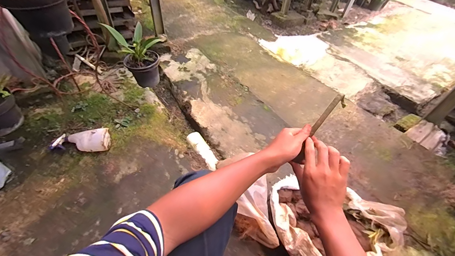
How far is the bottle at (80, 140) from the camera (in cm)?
99.4
